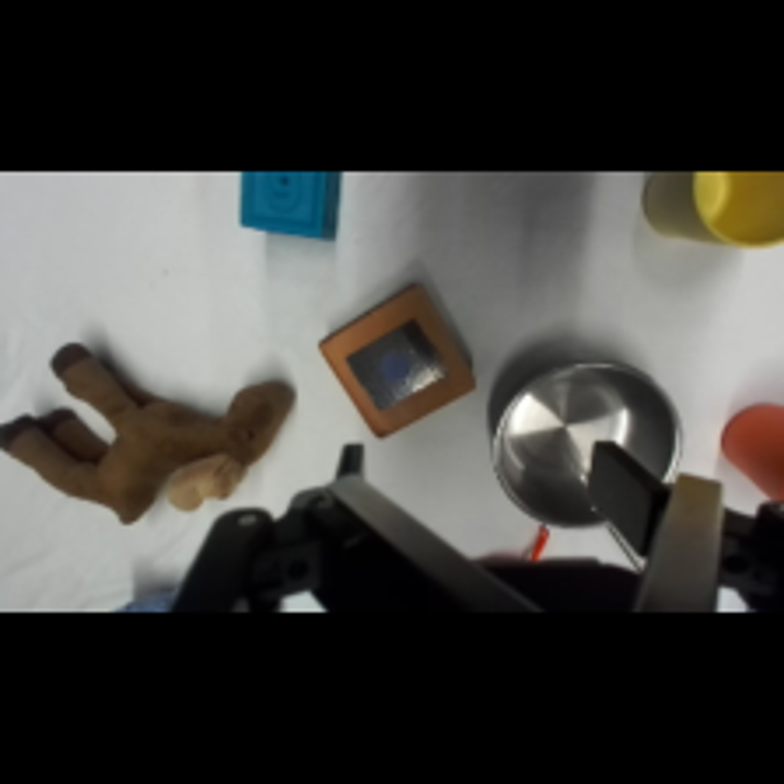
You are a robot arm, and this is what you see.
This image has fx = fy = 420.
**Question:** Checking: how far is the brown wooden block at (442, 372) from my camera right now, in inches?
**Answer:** 12.3in

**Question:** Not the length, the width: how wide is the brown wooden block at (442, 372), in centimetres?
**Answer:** 8.5cm

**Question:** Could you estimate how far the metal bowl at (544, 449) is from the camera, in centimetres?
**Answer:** 35.5cm

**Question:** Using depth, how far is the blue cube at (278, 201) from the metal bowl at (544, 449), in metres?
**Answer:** 0.277m

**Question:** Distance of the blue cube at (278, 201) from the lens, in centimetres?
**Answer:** 27.9cm

